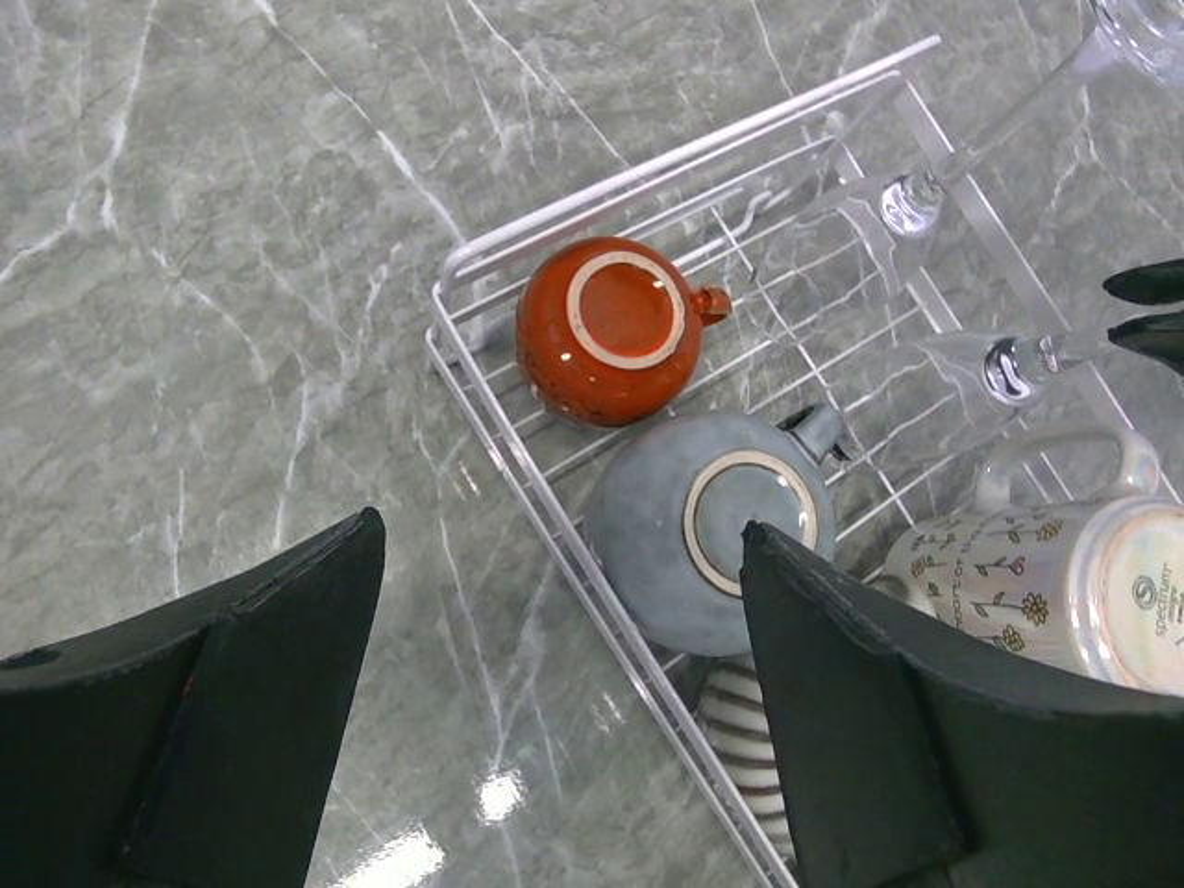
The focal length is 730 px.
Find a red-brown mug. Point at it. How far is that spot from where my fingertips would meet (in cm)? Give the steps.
Where the fingertips would meet: at (560, 535), depth ≈ 14.9 cm
Red-brown mug: at (611, 333), depth ≈ 29.3 cm
Ahead = object depth − fingertip depth = 29.3 − 14.9 = 14.4 cm
Right of the fingertips ≈ 1.5 cm
Down from the fingertips ≈ -6.4 cm
Distance = √(ahead² + right² + down²) = √(14.4² + 1.5² + (-6.4)²) = 15.8 cm
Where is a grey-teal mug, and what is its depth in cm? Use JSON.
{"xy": [713, 528], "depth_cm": 25.7}
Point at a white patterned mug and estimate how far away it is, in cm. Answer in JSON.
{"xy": [1055, 583], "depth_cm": 26.6}
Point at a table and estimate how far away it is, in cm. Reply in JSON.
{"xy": [222, 278], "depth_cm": 35.9}
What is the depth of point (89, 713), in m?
0.063
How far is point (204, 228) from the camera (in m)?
0.362
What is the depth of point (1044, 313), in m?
0.351
